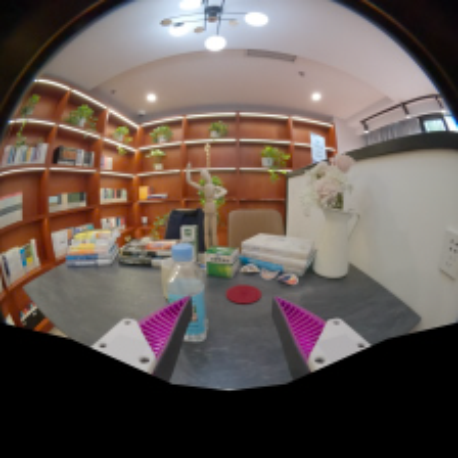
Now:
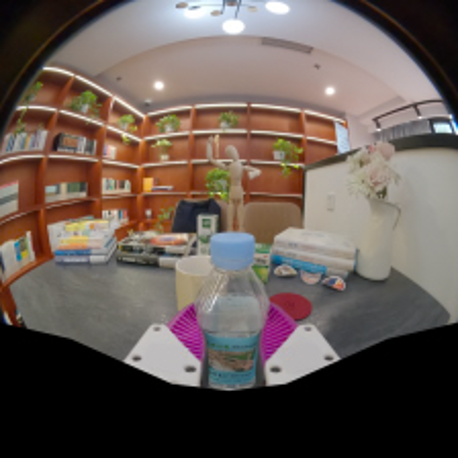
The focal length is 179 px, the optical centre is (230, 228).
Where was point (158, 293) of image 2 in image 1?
[150, 285]
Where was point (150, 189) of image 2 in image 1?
[145, 197]
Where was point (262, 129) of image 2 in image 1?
[251, 137]
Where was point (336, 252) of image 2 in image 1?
[291, 254]
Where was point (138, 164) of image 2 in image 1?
[133, 174]
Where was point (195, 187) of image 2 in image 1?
[188, 194]
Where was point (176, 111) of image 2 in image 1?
[169, 121]
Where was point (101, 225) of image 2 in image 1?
[105, 235]
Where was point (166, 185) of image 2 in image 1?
[161, 193]
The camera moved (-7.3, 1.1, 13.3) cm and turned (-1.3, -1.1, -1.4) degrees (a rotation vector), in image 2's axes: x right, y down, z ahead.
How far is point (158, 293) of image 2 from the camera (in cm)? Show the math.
Match in image 1: (150, 285)
Lens distortion: too large to triangulate
Estimated depth ≈ 33.6 cm
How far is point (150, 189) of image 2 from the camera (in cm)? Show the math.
Match in image 1: (145, 197)
Lens distortion: too large to triangulate
Estimated depth ≈ 252.7 cm
